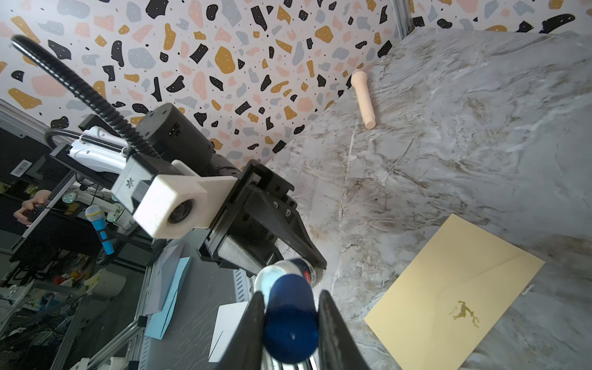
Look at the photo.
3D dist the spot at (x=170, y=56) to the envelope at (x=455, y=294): 79.7 cm.
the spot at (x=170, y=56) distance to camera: 58.0 cm.
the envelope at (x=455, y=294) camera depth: 29.1 cm.
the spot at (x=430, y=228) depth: 35.1 cm.
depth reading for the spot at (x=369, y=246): 39.3 cm.
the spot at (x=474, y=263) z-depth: 29.6 cm.
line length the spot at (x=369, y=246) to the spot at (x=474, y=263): 15.0 cm.
